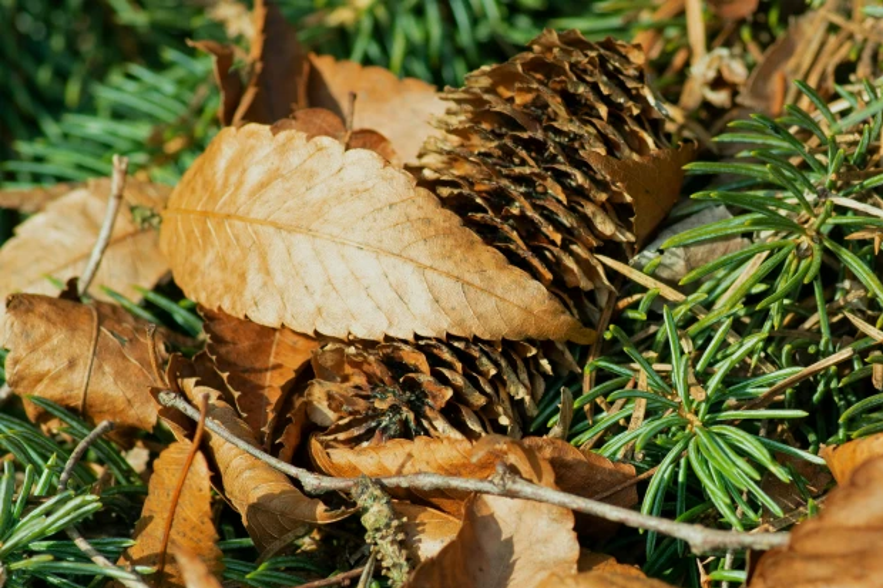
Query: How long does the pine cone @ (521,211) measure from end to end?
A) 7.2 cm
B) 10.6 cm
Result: A)
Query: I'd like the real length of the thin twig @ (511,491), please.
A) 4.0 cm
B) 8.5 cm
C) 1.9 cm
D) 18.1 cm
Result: B)
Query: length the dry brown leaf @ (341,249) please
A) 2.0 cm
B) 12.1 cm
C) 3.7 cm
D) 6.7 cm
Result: D)
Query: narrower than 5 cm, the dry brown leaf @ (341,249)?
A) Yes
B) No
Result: A)
